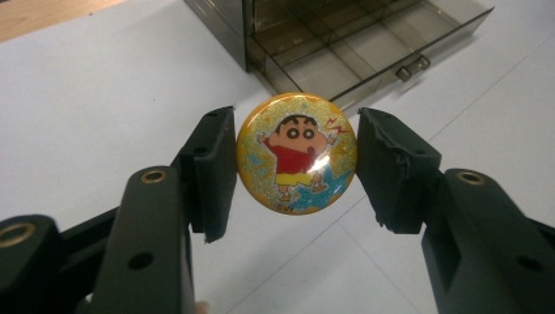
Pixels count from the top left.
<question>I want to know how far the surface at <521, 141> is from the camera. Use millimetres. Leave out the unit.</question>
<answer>233</answer>
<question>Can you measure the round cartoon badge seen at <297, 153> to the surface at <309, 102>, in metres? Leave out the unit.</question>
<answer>0.020</answer>
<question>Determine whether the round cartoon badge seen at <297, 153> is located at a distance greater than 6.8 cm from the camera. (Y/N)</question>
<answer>Y.</answer>
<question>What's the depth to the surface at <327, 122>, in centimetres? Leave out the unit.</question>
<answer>10.6</answer>
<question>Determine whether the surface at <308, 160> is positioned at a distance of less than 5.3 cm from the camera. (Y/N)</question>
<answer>N.</answer>
